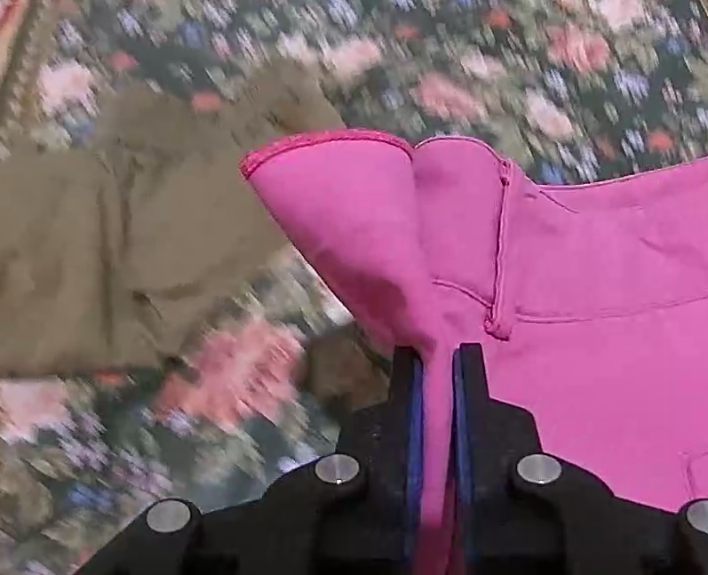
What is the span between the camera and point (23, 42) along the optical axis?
435 millimetres

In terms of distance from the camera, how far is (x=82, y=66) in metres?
0.41

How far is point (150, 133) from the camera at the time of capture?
1.234 ft

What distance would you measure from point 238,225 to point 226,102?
15.7cm

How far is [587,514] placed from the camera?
67 millimetres

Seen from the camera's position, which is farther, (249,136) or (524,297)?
(249,136)

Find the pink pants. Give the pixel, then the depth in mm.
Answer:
[660, 329], 137 mm

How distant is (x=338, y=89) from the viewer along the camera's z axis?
408 millimetres

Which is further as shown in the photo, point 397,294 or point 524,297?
point 524,297

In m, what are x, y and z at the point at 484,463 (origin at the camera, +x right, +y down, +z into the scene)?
(0.020, 0.028, 0.082)

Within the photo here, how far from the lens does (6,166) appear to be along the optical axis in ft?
1.16

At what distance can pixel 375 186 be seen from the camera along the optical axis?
0.405 feet

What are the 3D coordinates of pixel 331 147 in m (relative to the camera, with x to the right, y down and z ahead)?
(-0.006, -0.032, 0.124)

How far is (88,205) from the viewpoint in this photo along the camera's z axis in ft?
1.15

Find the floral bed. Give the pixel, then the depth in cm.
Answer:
(438, 9), 46.8 cm

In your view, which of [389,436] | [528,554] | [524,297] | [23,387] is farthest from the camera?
[23,387]

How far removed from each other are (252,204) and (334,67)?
0.615 feet

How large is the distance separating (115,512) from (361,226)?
261 millimetres

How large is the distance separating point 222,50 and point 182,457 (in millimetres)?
373
